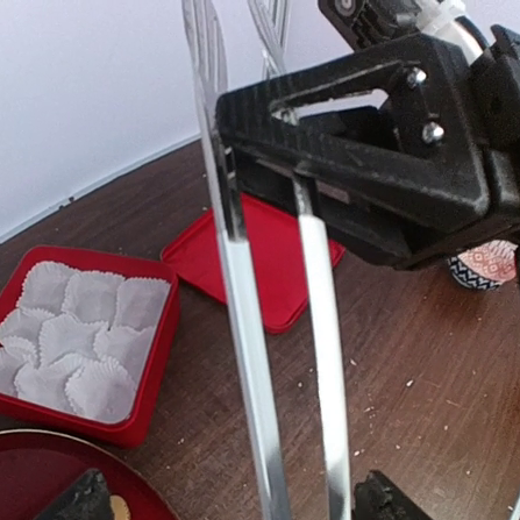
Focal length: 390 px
Measure the sideways offset of the round red plate near 0,477 from the jaws.

Just about 22 cm left.

Before grasping, in my camera's picture, do I need to go up or down to point straight at the round red plate near 0,477?

Down in the wrist-cam view.

What's the approach-axis offset to the round red plate near 0,477 from the fingertips?

About 13 cm.

